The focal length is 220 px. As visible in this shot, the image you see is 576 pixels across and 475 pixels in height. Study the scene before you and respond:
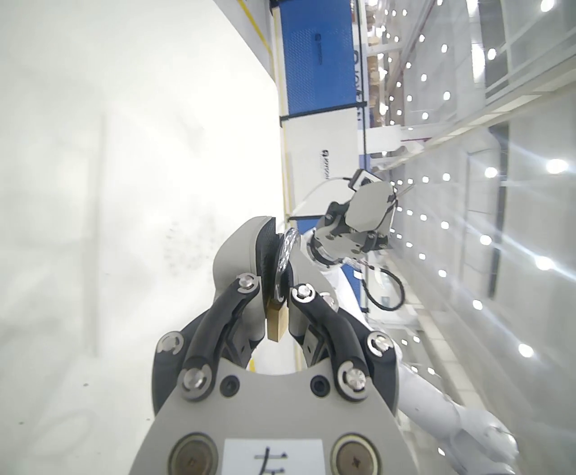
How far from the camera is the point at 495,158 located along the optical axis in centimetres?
305.1

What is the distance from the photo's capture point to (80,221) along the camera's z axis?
0.497 ft

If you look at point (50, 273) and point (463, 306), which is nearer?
point (50, 273)

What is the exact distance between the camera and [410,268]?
5464mm

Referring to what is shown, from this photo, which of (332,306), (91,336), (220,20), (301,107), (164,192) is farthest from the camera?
(301,107)

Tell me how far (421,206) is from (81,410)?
242.24 inches

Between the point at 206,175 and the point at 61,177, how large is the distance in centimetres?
17.3

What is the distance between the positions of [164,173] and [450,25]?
5.269m

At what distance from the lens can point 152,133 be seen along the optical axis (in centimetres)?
21.1

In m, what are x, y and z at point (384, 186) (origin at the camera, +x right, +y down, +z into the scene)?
(0.099, -0.049, 0.202)

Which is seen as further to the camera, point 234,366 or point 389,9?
point 389,9

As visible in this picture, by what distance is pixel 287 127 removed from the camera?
9.272ft

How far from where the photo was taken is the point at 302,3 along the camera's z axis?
2429 millimetres

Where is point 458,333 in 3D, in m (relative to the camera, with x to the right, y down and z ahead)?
(3.495, 1.861, 4.006)

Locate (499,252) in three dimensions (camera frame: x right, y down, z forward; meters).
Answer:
(3.429, 0.213, 3.149)

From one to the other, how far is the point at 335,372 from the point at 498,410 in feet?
17.379

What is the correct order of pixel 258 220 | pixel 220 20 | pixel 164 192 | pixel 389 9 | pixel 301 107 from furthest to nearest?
pixel 389 9 → pixel 301 107 → pixel 220 20 → pixel 164 192 → pixel 258 220

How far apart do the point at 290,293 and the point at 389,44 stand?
6.180 metres

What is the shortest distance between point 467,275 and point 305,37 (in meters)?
4.701

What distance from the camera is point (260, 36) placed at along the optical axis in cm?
230.2

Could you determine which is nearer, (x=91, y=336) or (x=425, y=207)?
(x=91, y=336)

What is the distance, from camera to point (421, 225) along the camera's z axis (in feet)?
16.943

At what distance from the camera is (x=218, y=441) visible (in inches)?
1.91
